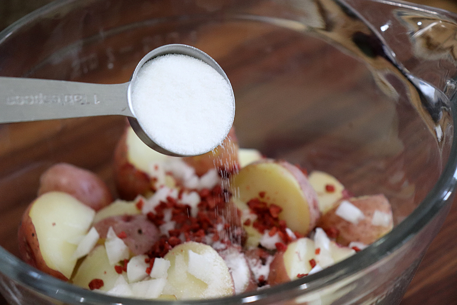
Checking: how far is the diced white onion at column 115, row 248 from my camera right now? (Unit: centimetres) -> 28.6 centimetres, roughly.
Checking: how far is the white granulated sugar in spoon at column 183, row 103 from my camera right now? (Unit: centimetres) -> 27.5 centimetres, roughly.
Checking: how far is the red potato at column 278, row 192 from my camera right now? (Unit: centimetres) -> 30.6 centimetres, roughly.
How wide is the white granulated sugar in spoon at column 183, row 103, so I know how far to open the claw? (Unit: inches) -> 1.5 inches
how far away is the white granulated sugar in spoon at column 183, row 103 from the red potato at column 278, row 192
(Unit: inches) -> 2.6 inches or so.
